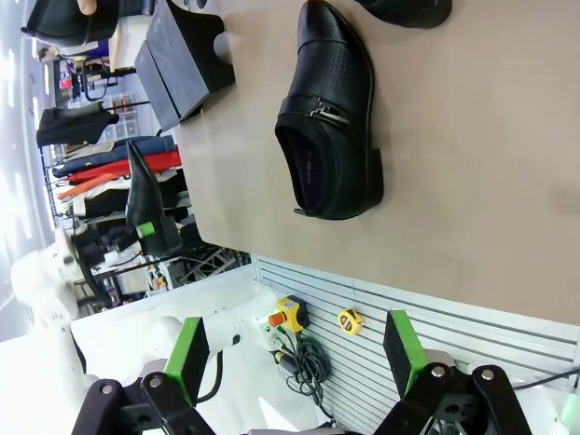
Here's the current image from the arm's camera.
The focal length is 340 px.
Tell me the distance from the viewpoint to the stand at (183, 60).
A) 28.6 cm
B) 13.1 cm
C) 62.5 cm
D) 136.7 cm
=> C
is the spot at (255, 281) closer than 50 cm to the camera
A) No
B) Yes
=> A
Can you tell how far the spot at (472, 211) is from the camera?
A) 136.1 cm
B) 63.9 cm
C) 30.0 cm
D) 14.1 cm
=> C
Of the spot at (178, 267) and the spot at (393, 128), which has the smaller depth?
A) the spot at (178, 267)
B) the spot at (393, 128)
=> B
